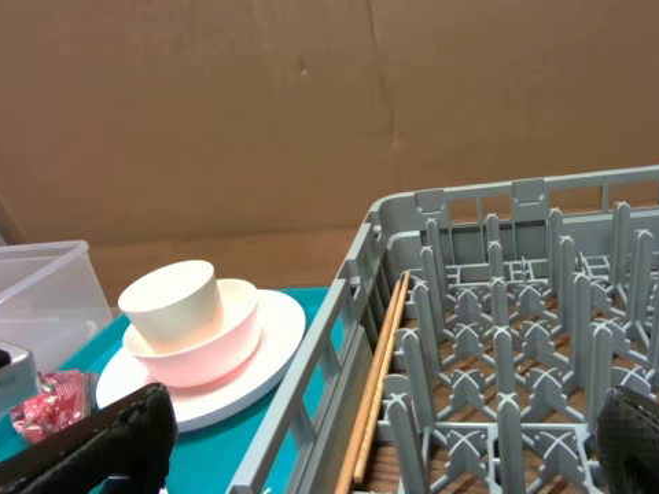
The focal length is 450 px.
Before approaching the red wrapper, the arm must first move 281 millimetres to the left and 208 millimetres down.
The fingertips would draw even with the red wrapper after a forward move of 202 millimetres.
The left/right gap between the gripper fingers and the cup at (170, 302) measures 172 millimetres to the left.
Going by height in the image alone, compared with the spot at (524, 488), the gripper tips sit higher.
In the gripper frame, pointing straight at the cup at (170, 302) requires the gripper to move down.
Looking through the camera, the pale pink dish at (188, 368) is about 368 millimetres away.
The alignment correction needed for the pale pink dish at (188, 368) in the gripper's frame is 164 millimetres to the left and 175 millimetres down.
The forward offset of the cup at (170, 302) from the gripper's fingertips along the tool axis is 229 millimetres.
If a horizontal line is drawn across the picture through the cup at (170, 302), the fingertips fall below it.
